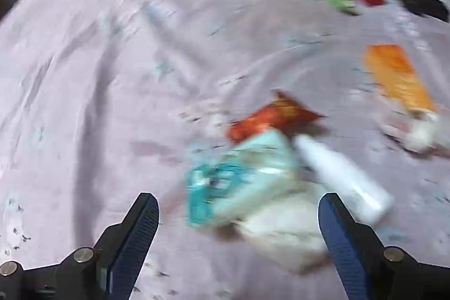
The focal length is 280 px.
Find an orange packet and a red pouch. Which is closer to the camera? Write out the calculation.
Orange packet: at (387, 61), depth ≈ 28.2 cm
Red pouch: at (285, 113), depth ≈ 22.0 cm
Depths: 22.0 < 28.2
Answer: red pouch
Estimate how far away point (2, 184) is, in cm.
19.4
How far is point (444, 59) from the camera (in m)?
0.337
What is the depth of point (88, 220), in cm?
18.4
